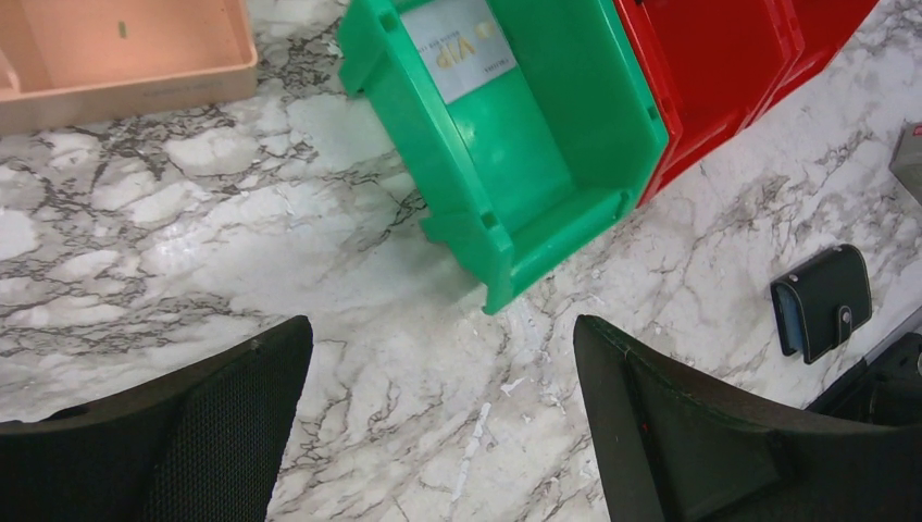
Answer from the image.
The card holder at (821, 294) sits 40.9cm from the gripper's fingertips.
